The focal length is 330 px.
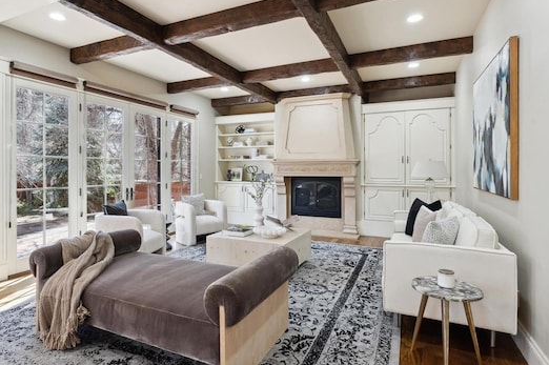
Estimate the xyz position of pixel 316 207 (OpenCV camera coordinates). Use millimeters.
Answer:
(755, 460, 6151)

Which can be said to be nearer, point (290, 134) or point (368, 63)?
point (368, 63)

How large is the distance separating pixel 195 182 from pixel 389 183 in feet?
11.6

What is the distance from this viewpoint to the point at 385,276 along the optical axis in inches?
92.6

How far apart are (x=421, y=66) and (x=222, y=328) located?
468 centimetres

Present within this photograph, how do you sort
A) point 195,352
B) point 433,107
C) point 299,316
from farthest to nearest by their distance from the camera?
point 433,107 > point 299,316 > point 195,352

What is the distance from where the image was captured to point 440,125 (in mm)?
5330

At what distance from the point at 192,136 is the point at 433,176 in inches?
164

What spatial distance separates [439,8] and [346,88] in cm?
263

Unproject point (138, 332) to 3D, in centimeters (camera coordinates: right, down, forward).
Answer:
(-78, 85, 184)

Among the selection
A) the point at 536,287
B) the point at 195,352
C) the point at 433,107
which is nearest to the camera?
the point at 195,352

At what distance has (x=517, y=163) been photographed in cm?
224

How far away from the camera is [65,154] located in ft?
12.4

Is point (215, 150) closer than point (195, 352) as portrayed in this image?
No

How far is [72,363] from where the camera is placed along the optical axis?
74.2 inches

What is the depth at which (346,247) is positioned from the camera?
4.84 meters

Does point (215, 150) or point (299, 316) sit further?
point (215, 150)

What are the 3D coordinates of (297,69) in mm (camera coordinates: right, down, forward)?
(309, -1587, 4557)

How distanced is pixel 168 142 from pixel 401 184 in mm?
3987

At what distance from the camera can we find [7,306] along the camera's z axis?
8.59 ft

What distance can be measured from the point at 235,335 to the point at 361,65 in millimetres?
3715

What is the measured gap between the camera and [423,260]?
225 centimetres

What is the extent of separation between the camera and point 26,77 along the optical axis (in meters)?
3.32
